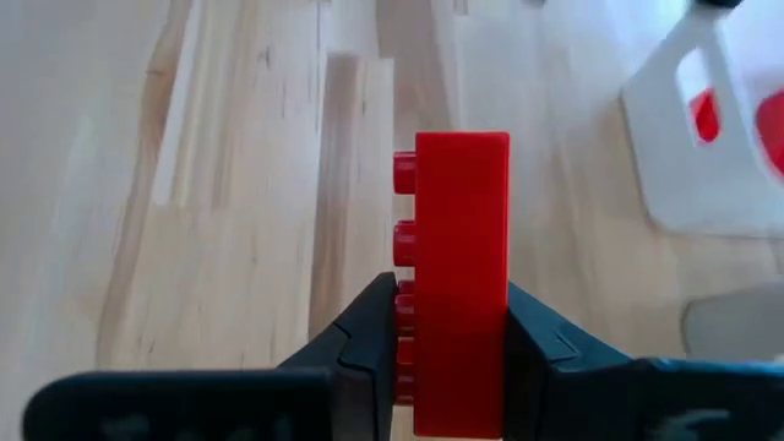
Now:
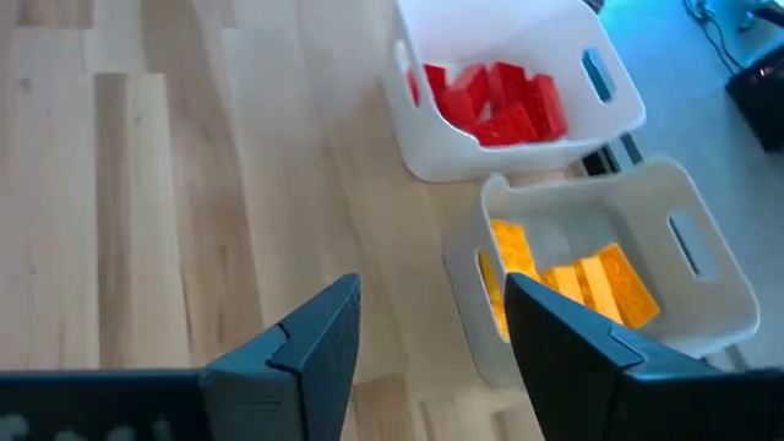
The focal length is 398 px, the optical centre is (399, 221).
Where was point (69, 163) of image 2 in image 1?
[296, 147]
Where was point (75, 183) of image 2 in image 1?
[299, 170]
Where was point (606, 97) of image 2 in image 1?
out of view
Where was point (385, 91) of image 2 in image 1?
[627, 108]
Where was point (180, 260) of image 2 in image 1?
hidden
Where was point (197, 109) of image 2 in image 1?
[424, 103]
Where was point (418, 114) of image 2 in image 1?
[705, 152]
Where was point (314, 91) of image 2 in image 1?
[547, 98]
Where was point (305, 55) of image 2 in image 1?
[540, 54]
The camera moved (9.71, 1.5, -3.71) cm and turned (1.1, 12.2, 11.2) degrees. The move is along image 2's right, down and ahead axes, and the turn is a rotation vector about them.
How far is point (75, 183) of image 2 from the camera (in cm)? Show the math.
In image 1: (299, 170)
Lens distortion: small
With the camera's turn undone = (299, 170) rotated by (-1.1, -12.2, -11.2) degrees = (195, 205)
Shift in x = 195 - 75 = 120 px
Pixels from centre = 195 - 399 = -204 px
Depth = (focal length × move right - pixels from centre × move ahead) / shift = (398 × 9.71 - (-204) × (-3.71)) / 120 = (3864.58 - 756.84) / 120 = 3107.74 / 120 = 25.9 cm
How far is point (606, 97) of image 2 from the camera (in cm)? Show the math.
In image 1: out of view, so can't triangulate
Depth ≈ 38.3 cm
